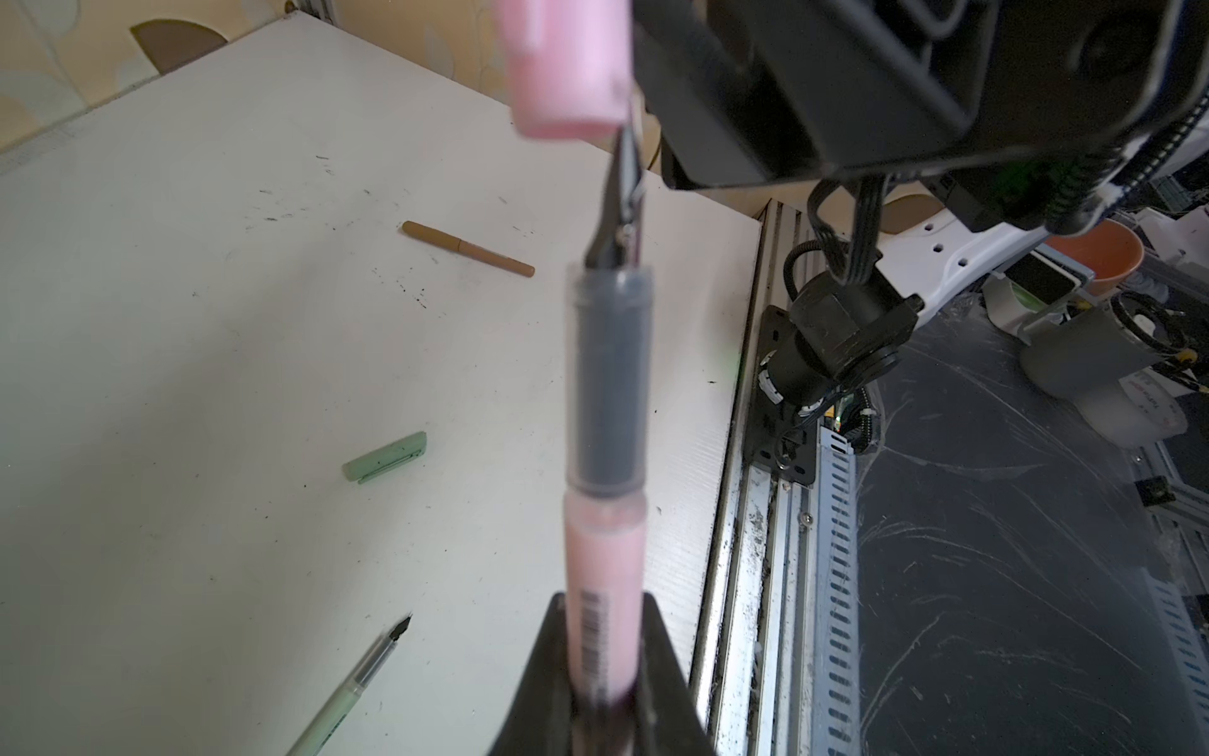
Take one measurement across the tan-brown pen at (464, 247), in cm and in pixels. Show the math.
Real span ≈ 14.1 cm
Opposite edges: (402, 225), (534, 272)
Span in pixels = sqrt((534 - 402)^2 + (272 - 225)^2) = 140 px
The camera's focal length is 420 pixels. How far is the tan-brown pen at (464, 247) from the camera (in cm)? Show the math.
Distance from the camera = focal length * real span / span in pixels = 420 * 14.1 / 140 = 42.3 cm
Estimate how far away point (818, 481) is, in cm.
40.4
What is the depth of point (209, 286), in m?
0.361
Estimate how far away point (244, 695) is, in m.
0.246
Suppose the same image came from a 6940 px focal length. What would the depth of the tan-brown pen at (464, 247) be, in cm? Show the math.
Distance from the camera = focal length * real span / span in pixels = 6940 * 14.1 / 140 = 699.0 cm
